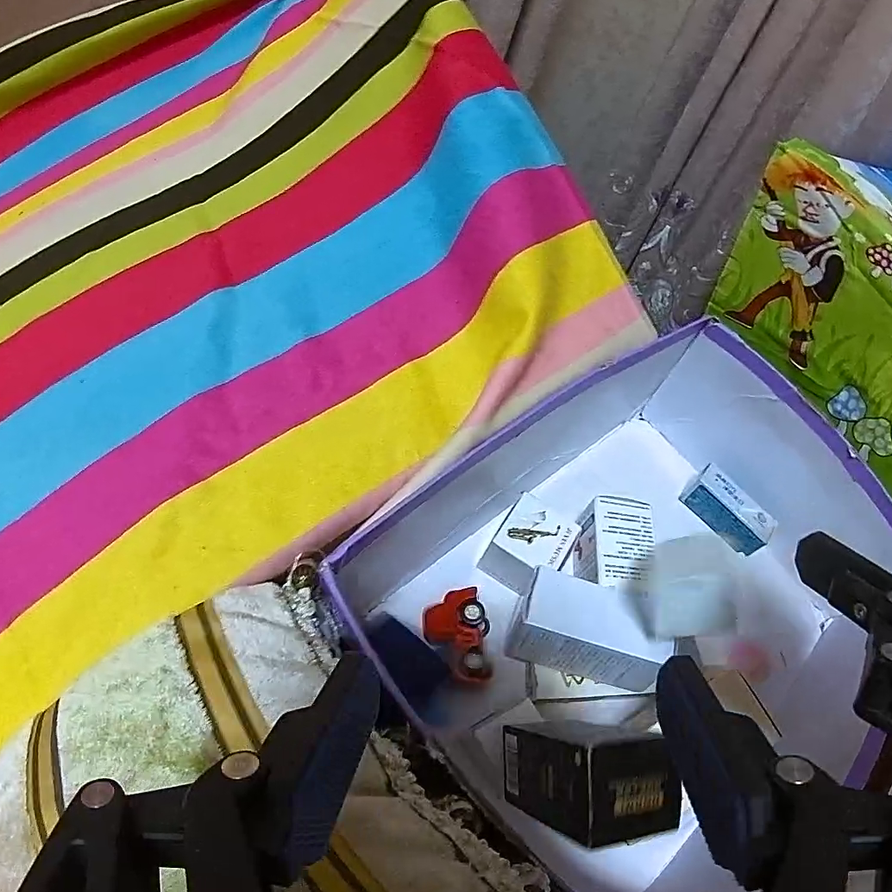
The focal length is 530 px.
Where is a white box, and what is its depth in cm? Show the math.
Location: (530, 537)
Endpoints: (504, 585), (553, 511)
Apparent span = sqrt((553 - 504)^2 + (585 - 511)^2) = 89 px
Physical span: about 5.1 cm
Distance from the camera = focal length * physical span / apparent span = 530 * 5.1 / 89 = 30.4 cm
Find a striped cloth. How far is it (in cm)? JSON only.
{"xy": [195, 264], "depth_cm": 23.8}
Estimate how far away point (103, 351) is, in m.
0.20
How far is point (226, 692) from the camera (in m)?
0.13
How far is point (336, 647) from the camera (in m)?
0.17
